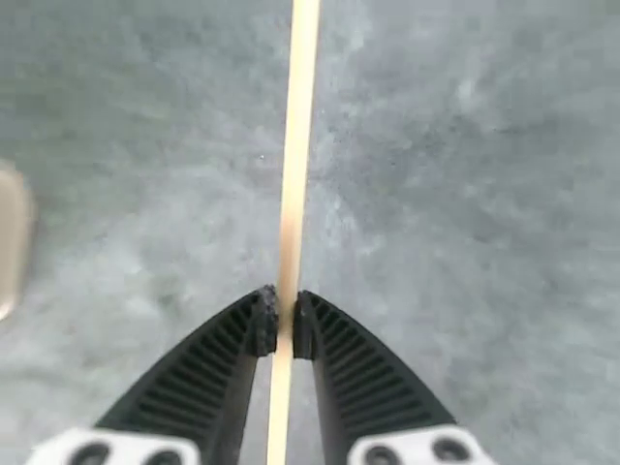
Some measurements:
Operator: In three-dimensional space, how far apart are the spot at <579, 41> and the spot at <107, 146> (inches)? Tell me briefly.
Robot: That's roughly 7.7 in.
Operator: How far back from the lens is the spot at <107, 146> (inches)? Tell me briefly.
Robot: Looks like 7.1 in.
Operator: Quick check: how far is the spot at <321, 37> from the spot at <596, 404> (inches)? Tell me briefly.
Robot: They're about 8.7 in apart.
Operator: Compute the depth of the spot at <321, 37> in camera coordinates. [inches] Tell me briefly.
Robot: 6.8 in from the camera.
Operator: How far away from the viewer does the spot at <28, 41> sit (inches)? Tell me briefly.
Robot: Looks like 6.7 in.
Operator: For this image, determine the depth of the spot at <596, 404>. [inches] Tell me briefly.
Robot: Close to 8.7 in.
Operator: 10 in: is the spot at <579, 41> farther than that from the camera? Return a boolean.
Robot: false
Operator: So how far away from us is the spot at <139, 302> in this picture (inches)? Tell me briefly.
Robot: 7.8 in or so.
